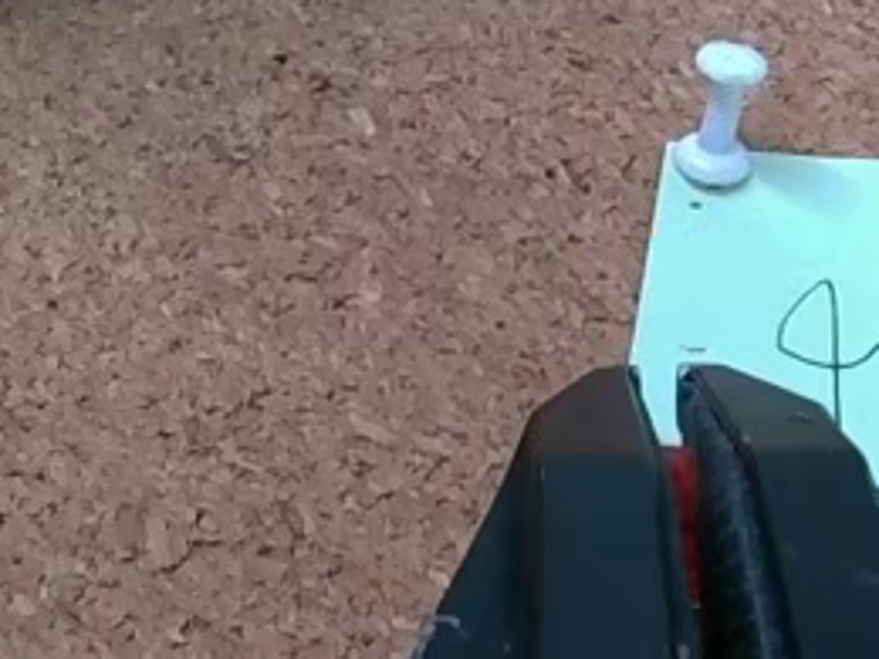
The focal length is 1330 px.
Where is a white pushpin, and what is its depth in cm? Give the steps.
Location: (725, 113)
Opposite edges: (709, 189), (736, 42)
Apparent size = sqrt((736 - 709)^2 + (189 - 42)^2) = 149 px
True size ≈ 1.4 cm
Distance = focal length * true size / apparent size = 1330 * 1.4 / 149 = 12.5 cm
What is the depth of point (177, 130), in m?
0.139
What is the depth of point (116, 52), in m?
0.147
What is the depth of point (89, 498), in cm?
11.2
